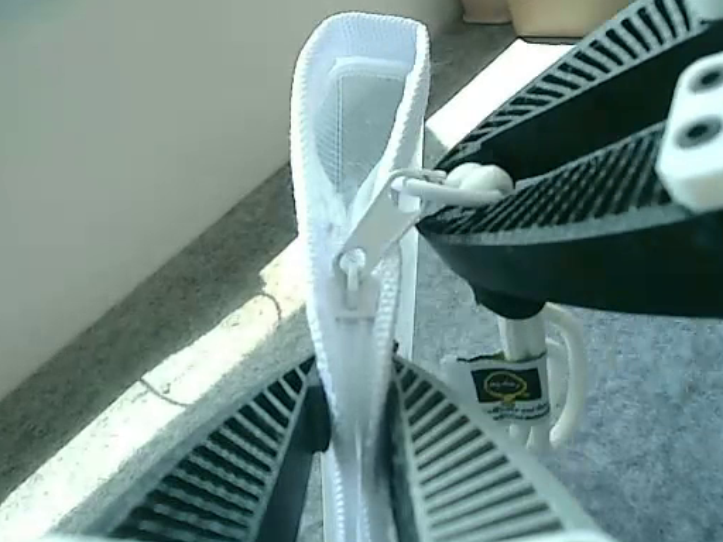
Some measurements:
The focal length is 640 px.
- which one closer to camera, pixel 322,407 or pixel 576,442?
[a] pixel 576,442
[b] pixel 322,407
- [b]
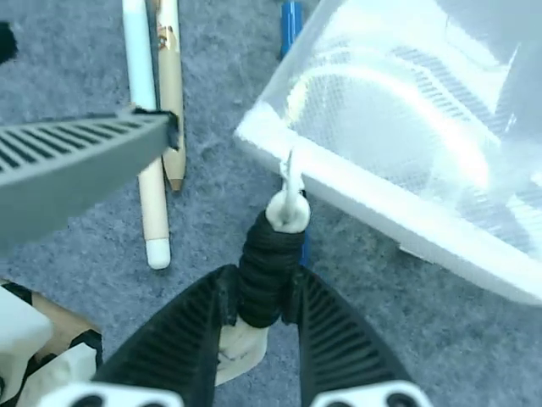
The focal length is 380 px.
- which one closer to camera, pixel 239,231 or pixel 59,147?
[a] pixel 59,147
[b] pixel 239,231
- [a]
